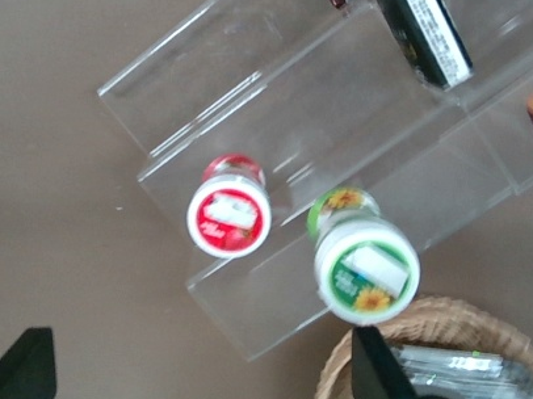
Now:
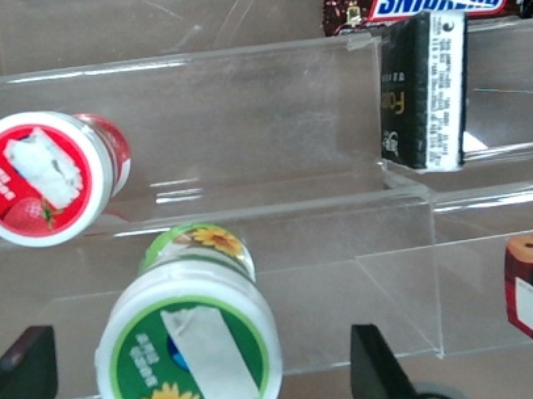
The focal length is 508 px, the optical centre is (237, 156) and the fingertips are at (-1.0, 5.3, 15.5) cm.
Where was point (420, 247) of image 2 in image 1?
[471, 135]
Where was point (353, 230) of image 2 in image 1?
[421, 145]
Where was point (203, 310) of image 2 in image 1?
[360, 249]
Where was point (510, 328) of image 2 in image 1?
out of view
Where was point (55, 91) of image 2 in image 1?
[192, 153]
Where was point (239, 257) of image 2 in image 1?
[362, 204]
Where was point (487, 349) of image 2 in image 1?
out of view
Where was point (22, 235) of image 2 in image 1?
[238, 251]
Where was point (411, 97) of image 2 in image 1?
[418, 47]
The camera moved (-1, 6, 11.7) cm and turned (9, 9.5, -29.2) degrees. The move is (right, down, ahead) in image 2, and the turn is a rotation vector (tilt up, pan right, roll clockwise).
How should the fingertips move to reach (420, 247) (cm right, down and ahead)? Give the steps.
In image 1: (471, 135)
Lens distortion: small
Without the rotation = (471, 135) rotated by (-9, -9.5, 29.2) degrees = (344, 303)
Shift in x = 344 - 420 = -76 px
Pixels from centre = 344 - 237 = 107 px
Depth = (focal length · move right - pixels from centre · move ahead) / shift = (508 · (-1) - 107 · 11.7) / (-76) = (-508 - 1251.9) / (-76) = -1759.9 / (-76) = 23.2 cm
Right of the camera = (x - centre x) · depth / focal length = (420 - 237) · 23.2 / 508 = 8.4 cm
Down from the camera = (y - centre y) · depth / focal length = (247 - 156) · 23.2 / 508 = 4.2 cm
Offset = (right, down, depth) - fingertips = (8.4, 4.2, 23.2) - (-1.0, 5.3, 15.5) = (9.4, -1.1, 7.7) cm
Would the fingertips close on that exact spot? no
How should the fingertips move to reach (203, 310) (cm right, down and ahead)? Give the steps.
In image 1: (360, 249)
Lens distortion: small
Without the rotation = (360, 249) rotated by (-9, -9.5, 29.2) degrees = (198, 358)
Shift in y = 358 - 310 = 48 px
Pixels from centre = 358 - 156 = 202 px
Depth = (focal length · move down - pixels from centre · move ahead) / shift = (508 · 6 - 202 · 11.7) / 48 = (3048 - 2363.4) / 48 = 684.6 / 48 = 14.3 cm
Right of the camera = (x - centre x) · depth / focal length = (203 - 237) · 14.3 / 508 = -1.0 cm
Down from the camera = (y - centre y) · depth / focal length = (310 - 156) · 14.3 / 508 = 4.3 cm
Offset = (right, down, depth) - fingertips = (-1.0, 4.3, 14.3) - (-1.0, 5.3, 15.5) = (0.0, -1.0, -1.2) cm
Would the fingertips close on that exact spot? maybe
